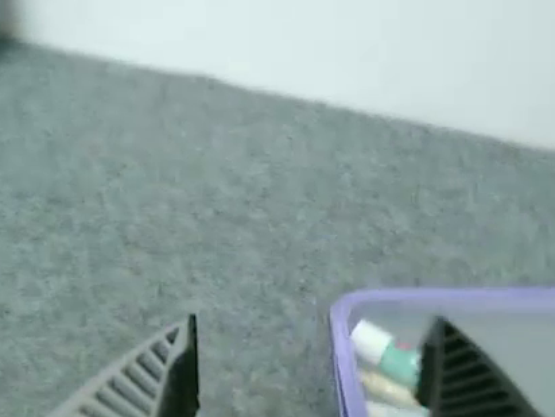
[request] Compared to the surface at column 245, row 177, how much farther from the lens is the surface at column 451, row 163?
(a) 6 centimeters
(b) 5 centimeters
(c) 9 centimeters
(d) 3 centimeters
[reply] a
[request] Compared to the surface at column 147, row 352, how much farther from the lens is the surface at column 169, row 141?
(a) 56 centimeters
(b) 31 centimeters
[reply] b
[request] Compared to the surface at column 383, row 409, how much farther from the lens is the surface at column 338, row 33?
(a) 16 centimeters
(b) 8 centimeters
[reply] a
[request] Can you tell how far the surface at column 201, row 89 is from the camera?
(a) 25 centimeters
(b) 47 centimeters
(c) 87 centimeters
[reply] b
